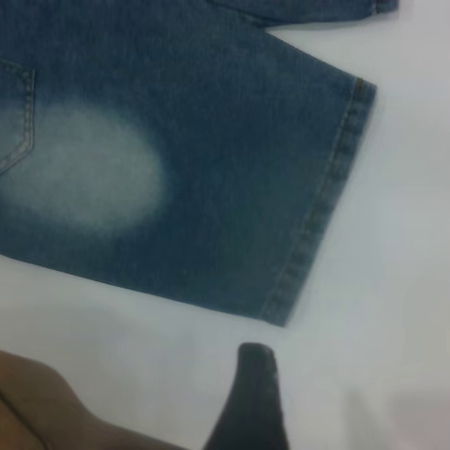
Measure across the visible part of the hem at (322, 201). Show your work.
Actual size ≈ 19.0 cm
Opposite edges: (272, 324), (371, 83)
Apparent size = √((371 - 272)² + (324 - 83)²) = 261 px
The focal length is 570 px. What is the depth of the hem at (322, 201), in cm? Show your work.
Distance from the camera = focal length · actual size / apparent size = 570 · 19.0 / 261 = 41.5 cm
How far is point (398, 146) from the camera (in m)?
0.41
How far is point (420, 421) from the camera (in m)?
0.36
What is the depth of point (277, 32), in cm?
45.6
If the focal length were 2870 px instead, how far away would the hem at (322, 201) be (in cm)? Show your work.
Distance from the camera = focal length · actual size / apparent size = 2870 · 19.0 / 261 = 208.9 cm
